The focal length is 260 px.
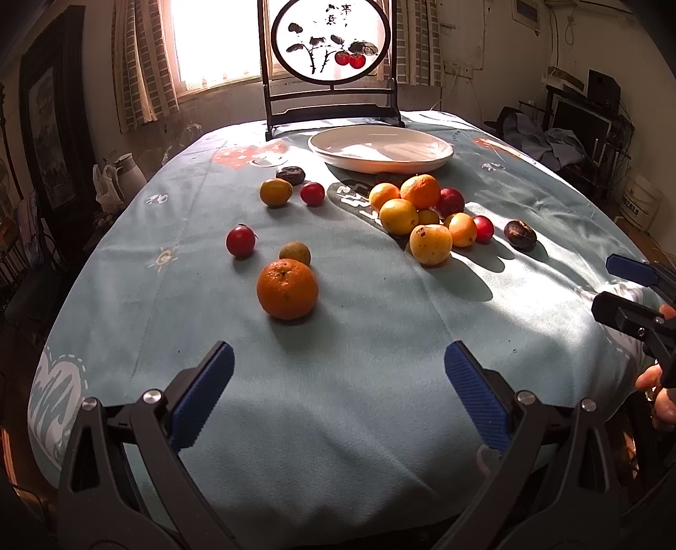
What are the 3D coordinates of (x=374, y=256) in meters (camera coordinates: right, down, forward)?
(0.034, -0.012, 0.244)

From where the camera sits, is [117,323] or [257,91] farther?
[257,91]

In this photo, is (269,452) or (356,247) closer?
(269,452)

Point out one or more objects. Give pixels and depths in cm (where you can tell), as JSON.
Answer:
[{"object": "small greenish fruit", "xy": [294, 253]}, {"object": "big orange", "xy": [287, 289], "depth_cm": 17.3}, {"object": "pale blue tablecloth", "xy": [338, 402], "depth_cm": 14.0}, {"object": "cherry painting", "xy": [331, 42]}, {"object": "white empty plate", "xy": [380, 148], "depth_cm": 45.9}, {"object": "red plum", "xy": [241, 240], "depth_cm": 23.9}]

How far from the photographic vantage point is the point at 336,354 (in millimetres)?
169

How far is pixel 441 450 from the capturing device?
0.107 meters

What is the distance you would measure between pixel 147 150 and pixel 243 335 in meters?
1.452

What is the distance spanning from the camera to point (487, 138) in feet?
1.822

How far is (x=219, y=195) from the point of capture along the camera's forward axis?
1.143ft

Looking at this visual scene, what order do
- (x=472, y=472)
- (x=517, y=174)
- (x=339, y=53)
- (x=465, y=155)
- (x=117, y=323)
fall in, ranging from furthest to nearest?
(x=339, y=53)
(x=465, y=155)
(x=517, y=174)
(x=117, y=323)
(x=472, y=472)

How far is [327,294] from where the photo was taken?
0.210 metres

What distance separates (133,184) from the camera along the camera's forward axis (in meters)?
0.765

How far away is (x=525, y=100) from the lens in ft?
3.460

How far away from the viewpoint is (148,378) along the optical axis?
147 mm

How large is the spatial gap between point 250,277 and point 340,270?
0.271 ft

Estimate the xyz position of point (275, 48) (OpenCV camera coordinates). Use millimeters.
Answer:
(-163, -573, 483)

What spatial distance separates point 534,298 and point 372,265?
15.9cm

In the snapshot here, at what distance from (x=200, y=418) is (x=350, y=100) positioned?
1363 mm
